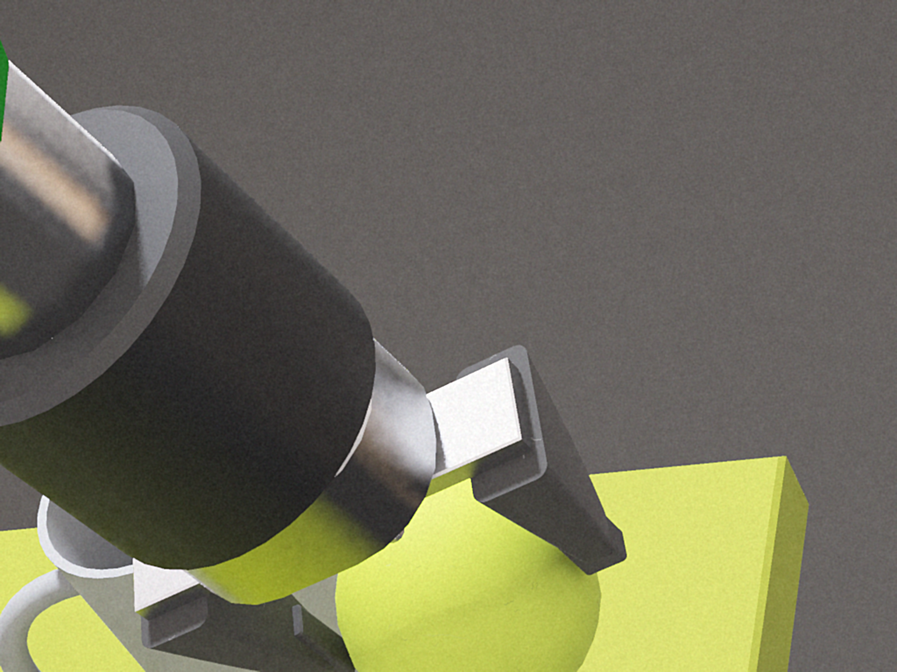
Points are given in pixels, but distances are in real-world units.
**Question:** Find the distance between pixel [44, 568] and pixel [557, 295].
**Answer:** roughly 1257 millimeters

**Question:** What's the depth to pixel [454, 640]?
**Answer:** Approximately 510 millimeters.

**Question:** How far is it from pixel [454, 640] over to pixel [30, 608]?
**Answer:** Around 232 millimeters.

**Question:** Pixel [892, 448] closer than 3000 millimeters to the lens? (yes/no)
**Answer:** yes

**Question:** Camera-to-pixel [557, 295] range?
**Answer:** Its depth is about 2070 millimeters.

